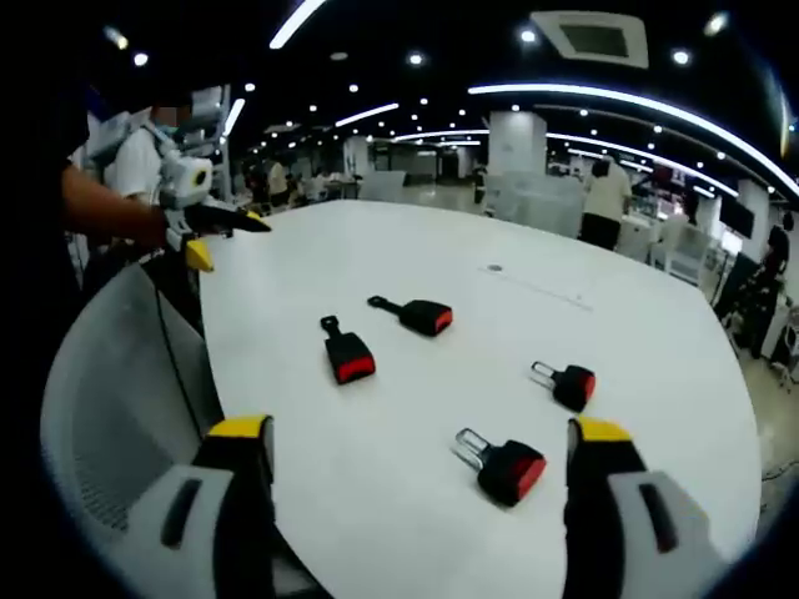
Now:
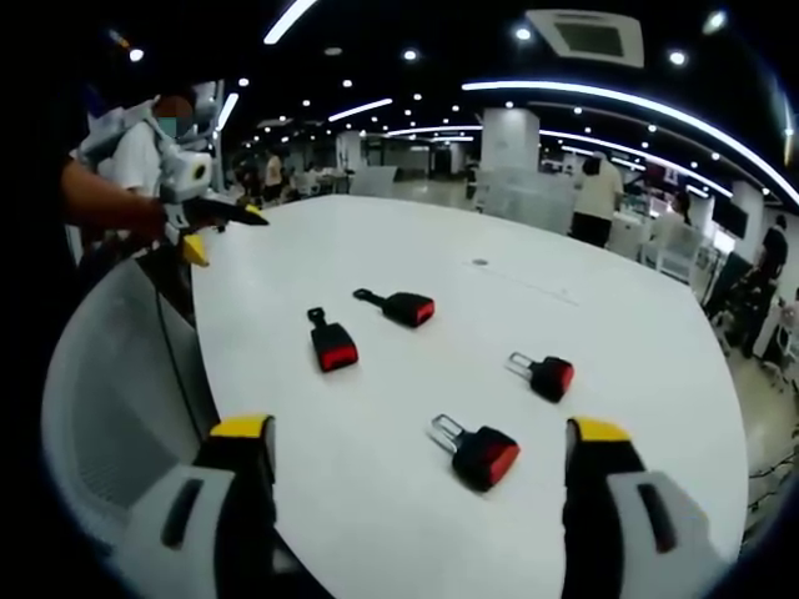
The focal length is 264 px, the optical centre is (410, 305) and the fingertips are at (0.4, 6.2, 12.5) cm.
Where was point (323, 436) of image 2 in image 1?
[340, 451]
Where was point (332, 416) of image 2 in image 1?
[349, 430]
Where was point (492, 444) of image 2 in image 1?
[520, 459]
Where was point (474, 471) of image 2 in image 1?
[501, 487]
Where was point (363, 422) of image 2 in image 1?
[383, 437]
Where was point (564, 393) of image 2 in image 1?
[587, 402]
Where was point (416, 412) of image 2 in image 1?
[437, 425]
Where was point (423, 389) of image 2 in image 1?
[445, 401]
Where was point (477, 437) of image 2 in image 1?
[504, 451]
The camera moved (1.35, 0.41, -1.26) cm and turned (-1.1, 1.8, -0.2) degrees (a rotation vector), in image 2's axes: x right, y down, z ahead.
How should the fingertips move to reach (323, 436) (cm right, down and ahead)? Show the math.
In image 1: (340, 451)
Lens distortion: too large to triangulate
Depth ≈ 23.2 cm
Right of the camera ≈ -8.6 cm
Down from the camera ≈ 13.1 cm
From the fingertips = (right, down, depth) − fingertips = (-8.6, 13.1, 23.2) − (0.4, 6.2, 12.5) = (-9.0, 6.9, 10.7) cm
Between the fingers? no
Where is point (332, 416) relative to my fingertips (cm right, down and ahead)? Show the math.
In image 1: (349, 430)
Lens distortion: small
Without the rotation = (349, 430) rotated by (1.1, -1.8, 0.2) degrees = (340, 425)
Parallax in y = 425 − 416 = 9 px, too small to triangulate
Depth ≈ 25.4 cm
Right of the camera ≈ -8.2 cm
Down from the camera ≈ 11.7 cm
From the fingertips = (right, down, depth) − fingertips = (-8.2, 11.7, 25.4) − (0.4, 6.2, 12.5) = (-8.6, 5.5, 12.9) cm
Between the fingers? no
